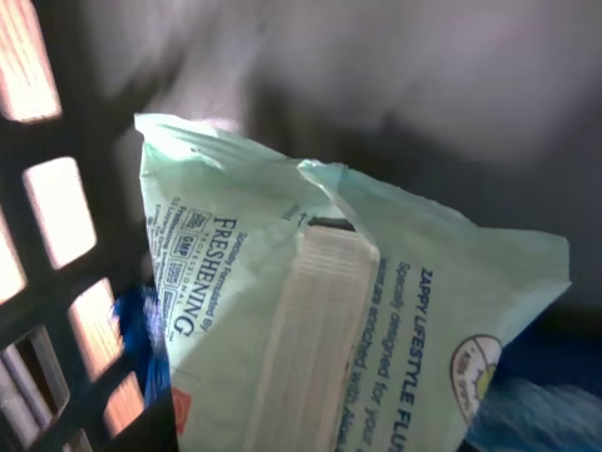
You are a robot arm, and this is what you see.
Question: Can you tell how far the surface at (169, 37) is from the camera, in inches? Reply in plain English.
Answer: Measured from the camera, the surface at (169, 37) is 3.9 in away.

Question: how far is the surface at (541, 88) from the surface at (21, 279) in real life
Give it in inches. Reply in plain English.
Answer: The distance of the surface at (21, 279) from the surface at (541, 88) is about 4.8 in.

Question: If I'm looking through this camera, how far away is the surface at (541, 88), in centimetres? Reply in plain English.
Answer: The depth of the surface at (541, 88) is 9.0 cm.

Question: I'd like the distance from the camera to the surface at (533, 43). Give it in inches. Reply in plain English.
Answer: From where the picture was taken, the surface at (533, 43) is about 3.4 in away.

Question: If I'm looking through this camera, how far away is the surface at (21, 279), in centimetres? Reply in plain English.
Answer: Seen from the camera, the surface at (21, 279) lies at a depth of 8.9 cm.

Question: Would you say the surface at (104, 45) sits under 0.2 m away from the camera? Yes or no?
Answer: yes

